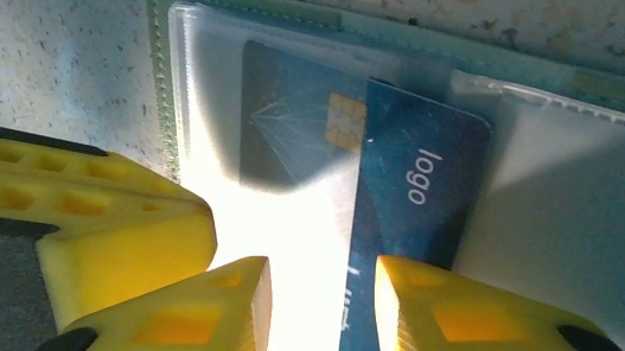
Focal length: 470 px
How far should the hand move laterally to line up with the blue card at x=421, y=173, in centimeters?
Around 2 centimeters to the right.
